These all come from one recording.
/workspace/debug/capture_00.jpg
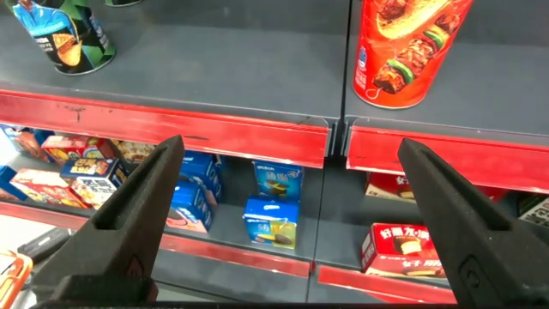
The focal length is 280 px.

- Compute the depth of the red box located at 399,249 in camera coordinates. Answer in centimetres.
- 44.4cm.
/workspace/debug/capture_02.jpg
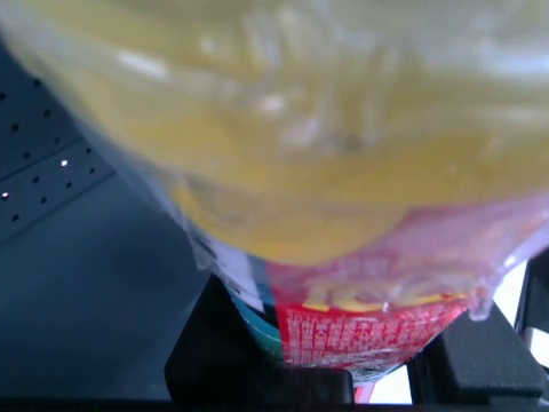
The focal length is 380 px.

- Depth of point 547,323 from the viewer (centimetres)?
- 42.8cm.
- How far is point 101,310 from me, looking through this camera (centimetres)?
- 28.3cm.
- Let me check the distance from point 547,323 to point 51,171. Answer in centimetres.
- 55.8cm.
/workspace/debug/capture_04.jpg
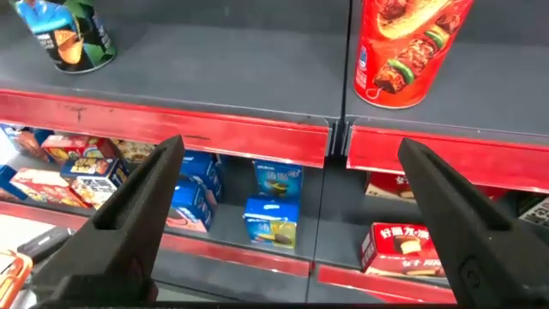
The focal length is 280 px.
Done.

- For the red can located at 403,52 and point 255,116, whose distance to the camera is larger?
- Point 255,116.
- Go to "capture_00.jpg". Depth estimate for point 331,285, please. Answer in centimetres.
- 58.1cm.
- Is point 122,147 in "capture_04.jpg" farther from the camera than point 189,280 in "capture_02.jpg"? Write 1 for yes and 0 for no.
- 1
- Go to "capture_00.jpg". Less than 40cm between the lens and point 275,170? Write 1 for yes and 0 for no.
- 0
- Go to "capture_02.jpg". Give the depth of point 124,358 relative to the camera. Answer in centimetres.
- 26.1cm.
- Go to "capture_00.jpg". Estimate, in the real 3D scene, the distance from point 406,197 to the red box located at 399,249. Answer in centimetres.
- 17.8cm.
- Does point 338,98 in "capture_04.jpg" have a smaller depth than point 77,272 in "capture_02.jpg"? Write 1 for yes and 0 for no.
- 1
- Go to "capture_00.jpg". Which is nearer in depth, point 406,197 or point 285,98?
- Point 285,98.
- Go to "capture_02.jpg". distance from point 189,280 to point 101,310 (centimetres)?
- 6.7cm.
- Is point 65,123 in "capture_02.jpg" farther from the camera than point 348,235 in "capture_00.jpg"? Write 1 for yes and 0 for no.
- 0
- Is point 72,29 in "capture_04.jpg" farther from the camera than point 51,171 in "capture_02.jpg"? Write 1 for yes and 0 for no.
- 0
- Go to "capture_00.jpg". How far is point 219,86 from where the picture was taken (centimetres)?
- 28.1cm.
